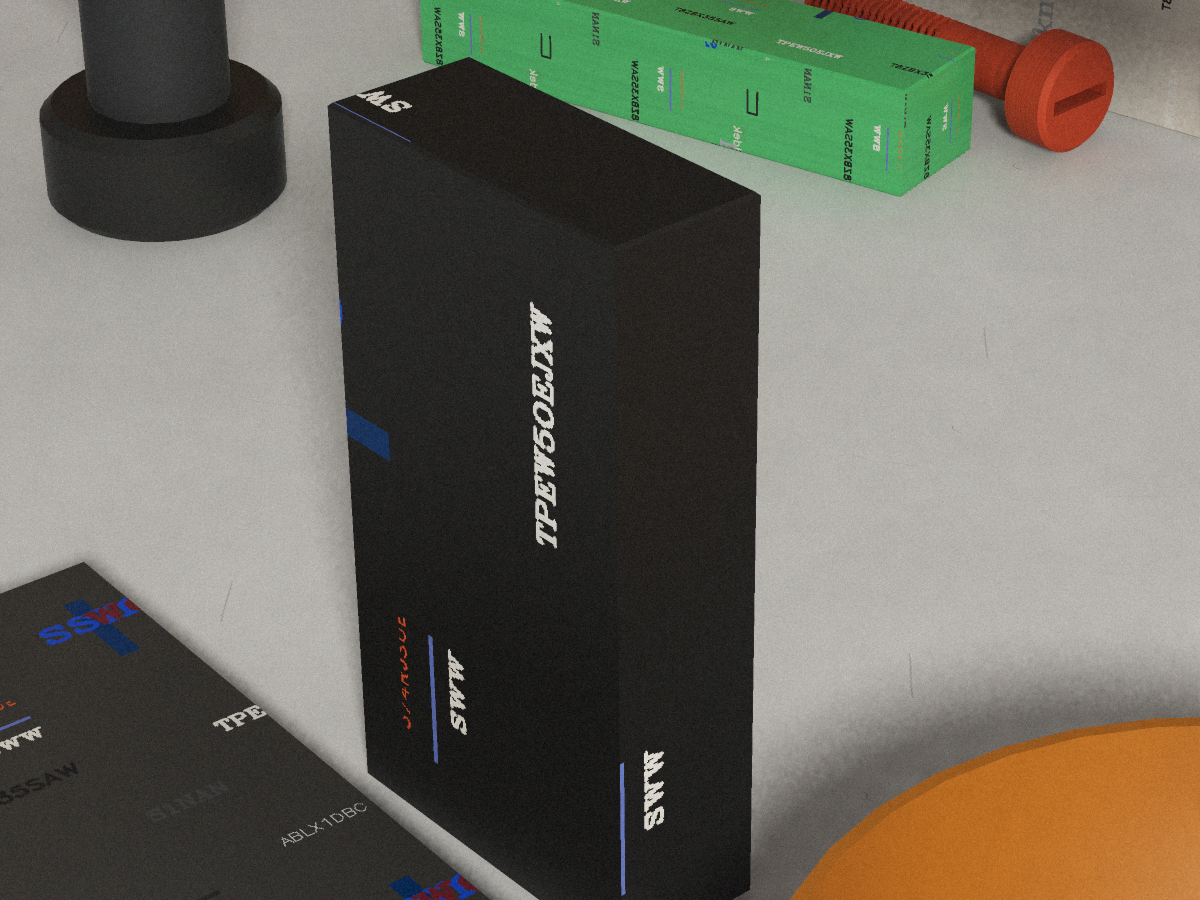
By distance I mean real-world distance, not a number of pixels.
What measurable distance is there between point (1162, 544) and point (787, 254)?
0.194 metres

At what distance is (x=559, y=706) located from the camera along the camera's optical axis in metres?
0.659

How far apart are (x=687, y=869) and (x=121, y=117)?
0.394 m

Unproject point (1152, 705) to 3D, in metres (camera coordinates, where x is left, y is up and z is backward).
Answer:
(-0.133, -0.062, -0.756)

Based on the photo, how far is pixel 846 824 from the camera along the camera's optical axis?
0.716 m

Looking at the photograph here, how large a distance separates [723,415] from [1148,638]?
198mm

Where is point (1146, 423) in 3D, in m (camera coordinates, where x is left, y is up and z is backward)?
(-0.153, 0.007, -0.875)

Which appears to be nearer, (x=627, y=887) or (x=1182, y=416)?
(x=627, y=887)

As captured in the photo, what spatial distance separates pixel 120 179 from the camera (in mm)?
968

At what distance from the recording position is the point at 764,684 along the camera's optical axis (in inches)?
30.15

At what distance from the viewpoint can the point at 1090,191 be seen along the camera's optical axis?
100.5 cm

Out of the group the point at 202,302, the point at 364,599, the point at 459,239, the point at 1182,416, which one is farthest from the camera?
the point at 202,302

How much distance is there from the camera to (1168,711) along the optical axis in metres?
0.754

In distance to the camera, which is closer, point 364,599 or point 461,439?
point 461,439

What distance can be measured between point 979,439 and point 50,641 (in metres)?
0.267

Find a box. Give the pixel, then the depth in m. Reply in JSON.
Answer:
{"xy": [551, 482], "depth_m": 0.632}

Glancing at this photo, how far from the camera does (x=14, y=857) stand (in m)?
0.683

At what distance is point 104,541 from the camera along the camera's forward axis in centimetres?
82.7
